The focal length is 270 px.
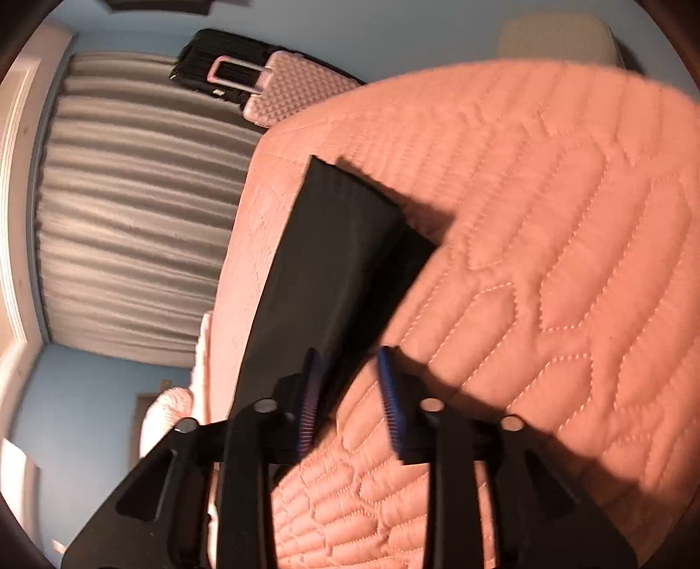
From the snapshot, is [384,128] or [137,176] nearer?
[384,128]

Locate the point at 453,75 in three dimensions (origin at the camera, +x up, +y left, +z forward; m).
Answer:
(0.124, -0.061, 0.115)

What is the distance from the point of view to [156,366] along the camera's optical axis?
203.2 centimetres

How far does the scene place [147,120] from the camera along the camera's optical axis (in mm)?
1115

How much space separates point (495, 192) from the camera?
0.288 feet

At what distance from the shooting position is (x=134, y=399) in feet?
5.37

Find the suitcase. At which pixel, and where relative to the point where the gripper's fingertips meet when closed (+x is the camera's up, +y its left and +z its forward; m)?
(288,91), offset (1.044, 0.328, 0.984)

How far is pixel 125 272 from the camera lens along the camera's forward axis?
153.2cm

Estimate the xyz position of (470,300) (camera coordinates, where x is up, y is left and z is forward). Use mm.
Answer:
(-5, -44, 92)

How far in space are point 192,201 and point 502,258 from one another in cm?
193.9

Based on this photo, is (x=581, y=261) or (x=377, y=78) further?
(x=377, y=78)

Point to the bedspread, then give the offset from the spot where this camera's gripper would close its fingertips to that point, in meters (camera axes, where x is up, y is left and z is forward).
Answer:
(568,218), offset (0.057, -0.066, -0.068)

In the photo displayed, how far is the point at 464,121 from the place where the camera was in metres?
0.10

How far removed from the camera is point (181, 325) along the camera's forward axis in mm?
1964

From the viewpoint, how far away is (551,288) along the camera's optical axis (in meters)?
0.06

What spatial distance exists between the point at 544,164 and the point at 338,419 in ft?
0.54

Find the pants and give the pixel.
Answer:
[341,262]

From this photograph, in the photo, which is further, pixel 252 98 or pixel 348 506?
pixel 252 98

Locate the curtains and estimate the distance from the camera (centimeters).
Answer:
(131, 210), 135.5 centimeters

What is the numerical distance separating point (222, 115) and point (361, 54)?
0.96 m

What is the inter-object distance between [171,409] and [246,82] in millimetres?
1808
